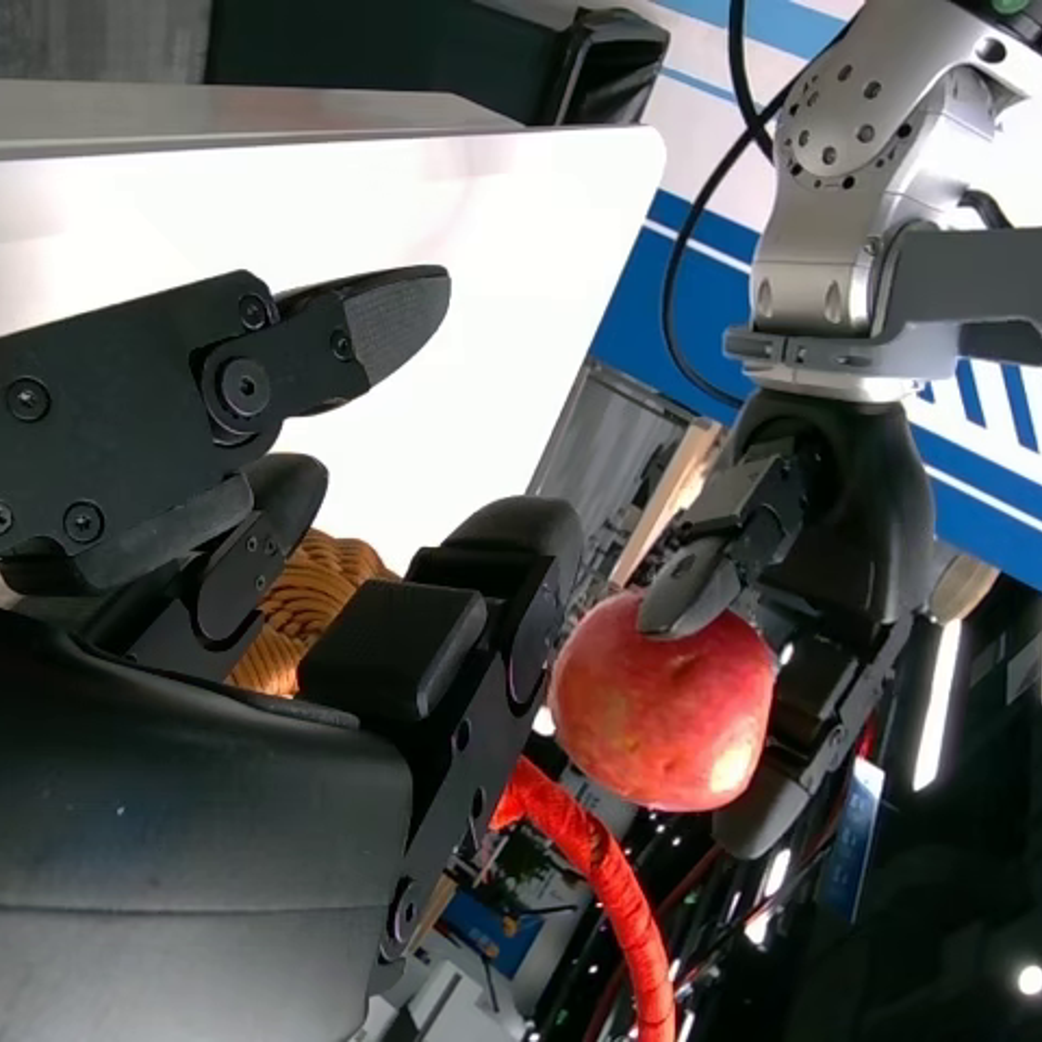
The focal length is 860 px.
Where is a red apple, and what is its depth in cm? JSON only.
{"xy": [661, 717], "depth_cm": 28.5}
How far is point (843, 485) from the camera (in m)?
0.30
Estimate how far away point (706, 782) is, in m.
0.28
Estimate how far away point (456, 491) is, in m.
0.61
